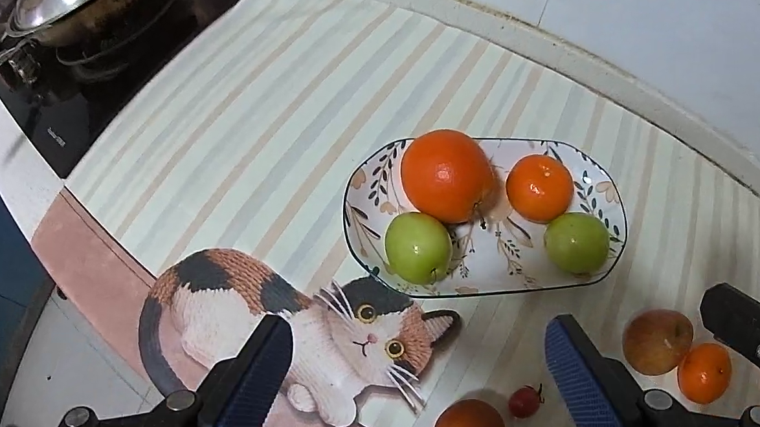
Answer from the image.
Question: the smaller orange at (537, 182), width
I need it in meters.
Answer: 0.061 m, roughly.

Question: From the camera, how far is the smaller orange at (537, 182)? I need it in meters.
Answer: Close to 0.341 m.

